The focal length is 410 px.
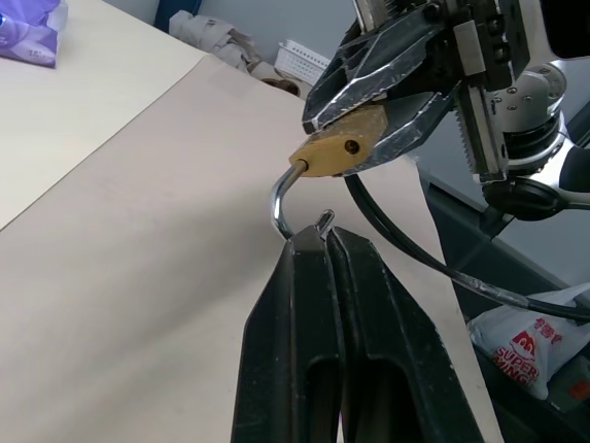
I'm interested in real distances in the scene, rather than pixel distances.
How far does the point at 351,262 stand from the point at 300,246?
11 mm

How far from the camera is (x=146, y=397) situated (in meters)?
0.20

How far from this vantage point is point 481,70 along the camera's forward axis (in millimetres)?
139

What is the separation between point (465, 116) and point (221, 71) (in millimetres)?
538

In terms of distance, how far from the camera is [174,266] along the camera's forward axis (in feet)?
0.91

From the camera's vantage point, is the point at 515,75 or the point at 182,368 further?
the point at 182,368

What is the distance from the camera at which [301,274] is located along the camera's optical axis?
0.07 meters

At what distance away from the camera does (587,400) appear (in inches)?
33.13

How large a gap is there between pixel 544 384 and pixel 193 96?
2.908ft

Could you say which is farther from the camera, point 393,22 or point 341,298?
point 393,22

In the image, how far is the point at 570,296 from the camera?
2.709 ft

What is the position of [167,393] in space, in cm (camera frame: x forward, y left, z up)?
(21.0, 6.6, -8.9)

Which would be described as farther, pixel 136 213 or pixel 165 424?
pixel 136 213

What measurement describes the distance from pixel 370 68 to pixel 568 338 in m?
0.97

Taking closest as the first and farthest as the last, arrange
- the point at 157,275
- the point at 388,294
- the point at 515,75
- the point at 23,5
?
the point at 388,294 < the point at 515,75 < the point at 157,275 < the point at 23,5

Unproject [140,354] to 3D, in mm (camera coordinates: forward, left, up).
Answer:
(218, 83, -72)

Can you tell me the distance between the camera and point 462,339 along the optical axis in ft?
1.15

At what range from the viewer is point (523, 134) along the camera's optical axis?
29.9 cm

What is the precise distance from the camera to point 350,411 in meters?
0.07

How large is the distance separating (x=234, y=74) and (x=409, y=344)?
0.64 m

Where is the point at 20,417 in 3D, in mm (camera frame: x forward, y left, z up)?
(173, 119, -85)

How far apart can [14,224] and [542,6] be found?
291 mm

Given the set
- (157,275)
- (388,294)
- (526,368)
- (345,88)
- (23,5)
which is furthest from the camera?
(526,368)
